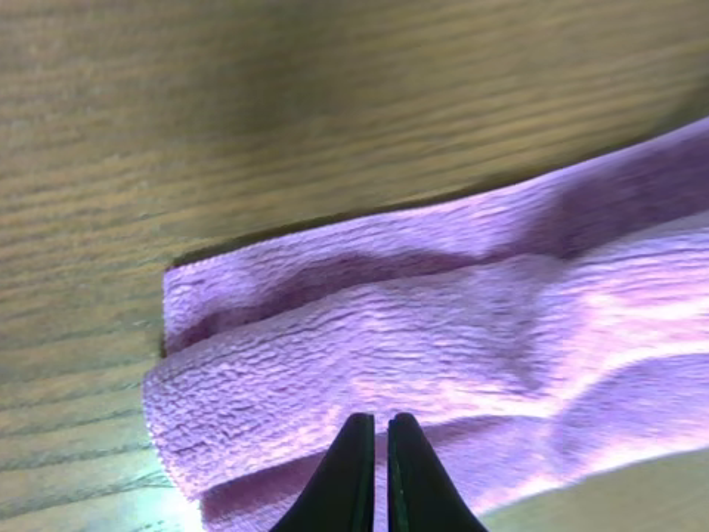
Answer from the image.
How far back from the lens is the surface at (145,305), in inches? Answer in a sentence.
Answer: The surface at (145,305) sits 7.3 inches from the camera.
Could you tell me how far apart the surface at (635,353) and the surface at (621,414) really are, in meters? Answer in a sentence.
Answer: A string stretched from the surface at (635,353) to the surface at (621,414) would measure 0.037 meters.
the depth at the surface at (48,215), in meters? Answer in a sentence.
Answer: The range from the camera to the surface at (48,215) is 0.179 meters.
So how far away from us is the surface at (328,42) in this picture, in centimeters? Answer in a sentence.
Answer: Looking through the camera, the surface at (328,42) is about 19.1 centimeters away.
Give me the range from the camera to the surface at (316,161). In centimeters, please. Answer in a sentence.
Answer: The distance between the lens and the surface at (316,161) is 19.2 centimeters.
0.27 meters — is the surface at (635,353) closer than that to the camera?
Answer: yes
